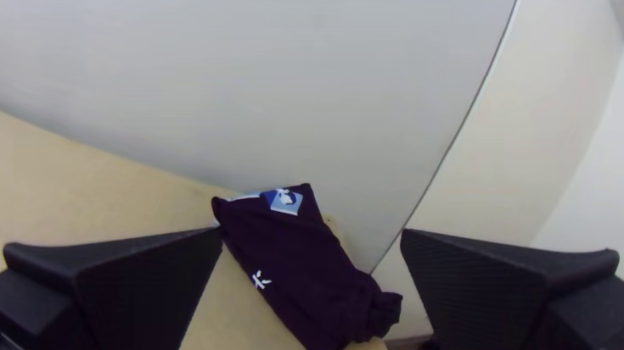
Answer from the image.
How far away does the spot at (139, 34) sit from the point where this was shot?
about 44.6 cm
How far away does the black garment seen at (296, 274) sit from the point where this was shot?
about 37.2 cm
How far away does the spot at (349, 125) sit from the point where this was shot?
about 64.0 cm
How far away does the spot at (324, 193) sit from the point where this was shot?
about 72.0 cm
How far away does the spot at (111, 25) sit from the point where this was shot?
about 41.7 cm
